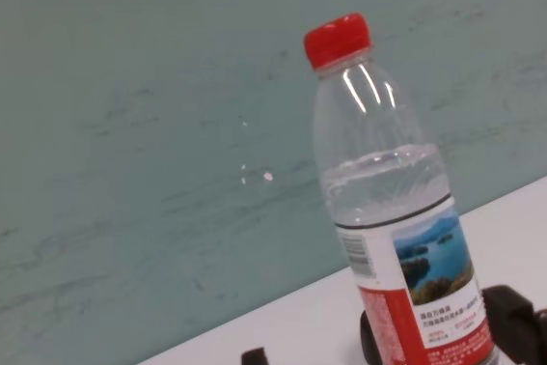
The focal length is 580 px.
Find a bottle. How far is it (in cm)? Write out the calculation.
Position in the image: (383, 175)
Endpoints: (333, 219), (448, 185)
Apparent size = √((448 − 333)² + (219 − 185)²) = 120 px
Actual size ≈ 6.0 cm
Distance from the camera = focal length × actual size ÷ apparent size = 580 × 6.0 ÷ 120 = 29.0 cm
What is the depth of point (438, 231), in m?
0.289
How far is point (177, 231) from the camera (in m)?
0.568
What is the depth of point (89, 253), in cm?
54.4
